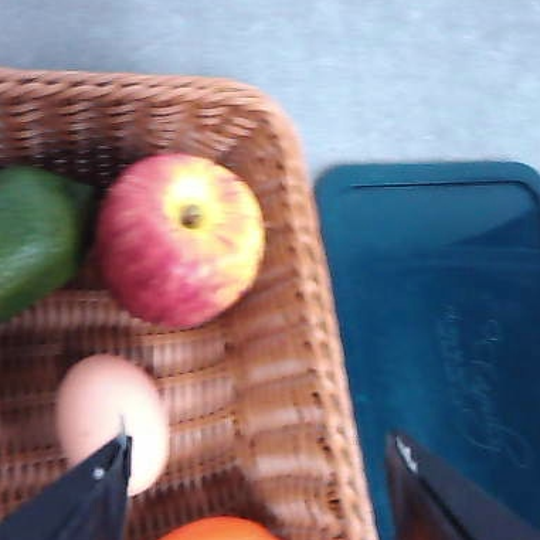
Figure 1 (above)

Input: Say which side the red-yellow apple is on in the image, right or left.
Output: Left.
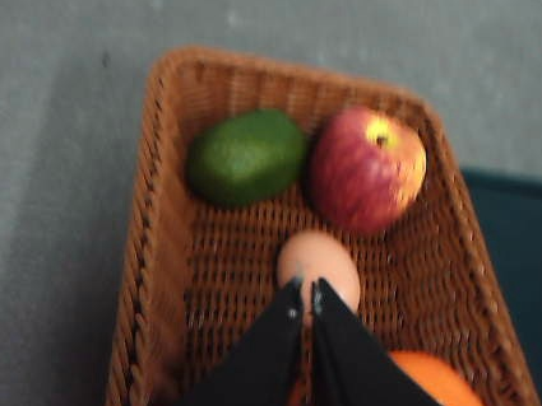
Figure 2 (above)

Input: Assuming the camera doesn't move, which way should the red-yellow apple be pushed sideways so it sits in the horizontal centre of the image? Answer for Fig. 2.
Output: Left.
